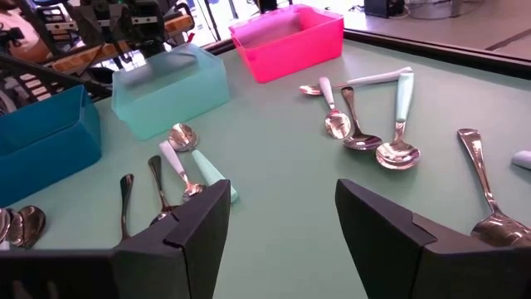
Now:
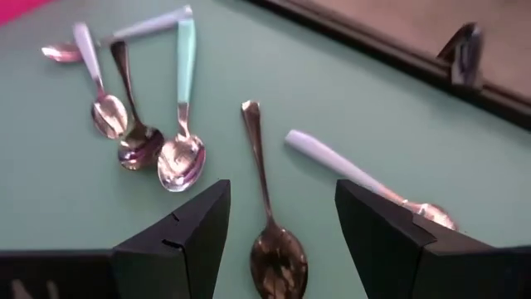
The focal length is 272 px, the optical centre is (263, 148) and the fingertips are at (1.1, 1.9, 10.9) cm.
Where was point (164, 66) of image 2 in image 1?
[384, 101]
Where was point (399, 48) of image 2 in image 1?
out of view
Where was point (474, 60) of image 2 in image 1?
out of view
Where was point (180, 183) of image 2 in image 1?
[397, 165]
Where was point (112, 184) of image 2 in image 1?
[333, 164]
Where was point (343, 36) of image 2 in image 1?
out of view
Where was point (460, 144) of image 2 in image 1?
out of view
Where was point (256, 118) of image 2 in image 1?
[475, 139]
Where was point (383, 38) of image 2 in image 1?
out of view
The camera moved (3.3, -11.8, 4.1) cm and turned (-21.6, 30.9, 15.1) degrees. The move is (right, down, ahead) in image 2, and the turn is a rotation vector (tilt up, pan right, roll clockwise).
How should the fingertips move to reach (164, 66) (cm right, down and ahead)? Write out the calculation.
In image 1: (384, 101)
Lens distortion: small
Without the rotation = (384, 101) rotated by (21.6, -30.9, -15.1) degrees = (204, -25)
Parallax in y = -25 - 66 = -91 px
Pixels from centre = -25 - 148 = -173 px
Depth = (focal length × move down - pixels from centre × move ahead) / parallax = (272 × (-11.8) - (-173) × 4.1) / (-91) = (-3209.6 - (-709.3)) / (-91) = -2500.3 / (-91) = 27.5 cm
Right of the camera = (x - centre x) × depth / focal length = (164 - 263) × 27.5 / 272 = -10.0 cm
Down from the camera = (y - centre y) × depth / focal length = (66 - 148) × 27.5 / 272 = -8.3 cm
Offset = (right, down, depth) - fingertips = (-10.0, -8.3, 27.5) - (1.1, 1.9, 10.9) = (-11.1, -10.2, 16.6) cm
Between the fingers? no
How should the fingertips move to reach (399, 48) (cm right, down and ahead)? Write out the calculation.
In image 1: out of view, so can't triangulate
Depth ≈ 26.7 cm
Right of the camera ≈ 13.5 cm
Down from the camera ≈ -9.9 cm
Offset = (right, down, depth) - fingertips = (13.5, -9.9, 26.7) - (1.1, 1.9, 10.9) = (12.4, -11.8, 15.8) cm
Between the fingers? no
